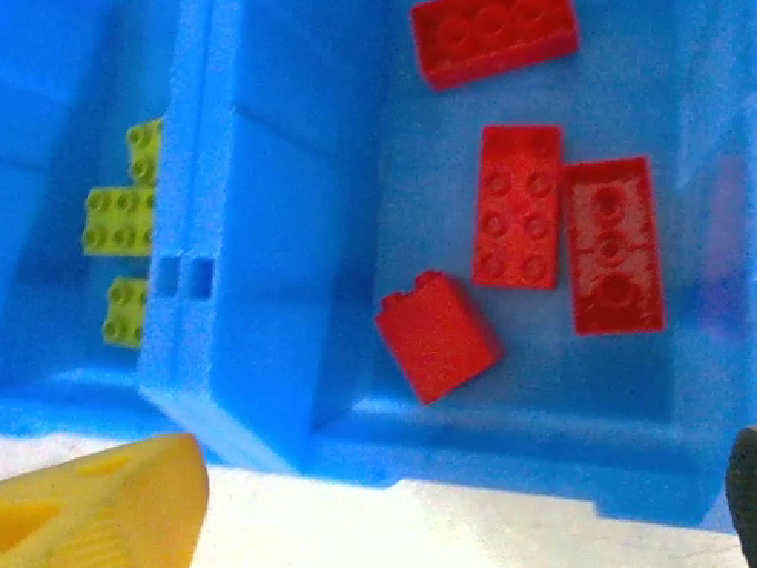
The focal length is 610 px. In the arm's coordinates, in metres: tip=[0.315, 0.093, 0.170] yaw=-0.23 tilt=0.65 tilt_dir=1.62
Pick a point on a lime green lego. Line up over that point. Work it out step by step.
Lime green lego: at (119, 211)
Where the gripper would land: (547, 383)
Offset right in the image: about -0.195 m
Offset up in the image: about 0.078 m
Image right, in the arm's axes = (cos(yaw), sin(yaw)) = (cos(-0.23), sin(-0.23)) = (0.974, -0.228)
Image up, in the arm's axes = (-sin(yaw), cos(yaw)) = (0.228, 0.974)
Move = offset right * image right + offset up * image up = -0.195 * (0.974, -0.228) + 0.078 * (0.228, 0.974) = (-0.172, 0.120) m
Goal = tip + move = (0.315, 0.093) + (-0.172, 0.120) = (0.143, 0.213) m
Distance to move = sqrt((-0.172)^2 + 0.120^2) = 0.210 m
Lined up already (within 0.02 m)? 0.210 >= 0.02, so no
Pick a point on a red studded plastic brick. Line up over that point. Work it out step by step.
Red studded plastic brick: at (507, 23)
Where the gripper would land: (547, 383)
Offset right in the image: about -0.009 m
Offset up in the image: about 0.146 m
Image right, in the arm's axes = (cos(yaw), sin(yaw)) = (cos(-0.23), sin(-0.23)) = (0.974, -0.228)
Image up, in the arm's axes = (-sin(yaw), cos(yaw)) = (0.228, 0.974)
Move = offset right * image right + offset up * image up = -0.009 * (0.974, -0.228) + 0.146 * (0.228, 0.974) = (0.025, 0.144) m
Goal = tip + move = (0.315, 0.093) + (0.025, 0.144) = (0.340, 0.237) m
Distance to move = sqrt(0.025^2 + 0.144^2) = 0.146 m
Lined up already (within 0.02 m)? 0.146 >= 0.02, so no
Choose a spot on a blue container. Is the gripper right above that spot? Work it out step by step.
Blue container: at (320, 172)
Where the gripper would land: (547, 383)
Offset right in the image: about -0.075 m
Offset up in the image: about 0.078 m
Image right, in the arm's axes = (cos(yaw), sin(yaw)) = (cos(-0.23), sin(-0.23)) = (0.974, -0.228)
Image up, in the arm's axes = (-sin(yaw), cos(yaw)) = (0.228, 0.974)
Move = offset right * image right + offset up * image up = -0.075 * (0.974, -0.228) + 0.078 * (0.228, 0.974) = (-0.055, 0.093) m
Goal = tip + move = (0.315, 0.093) + (-0.055, 0.093) = (0.260, 0.186) m
Distance to move = sqrt((-0.055)^2 + 0.093^2) = 0.108 m
Lined up (within 0.02 m)? 0.108 >= 0.02, so no
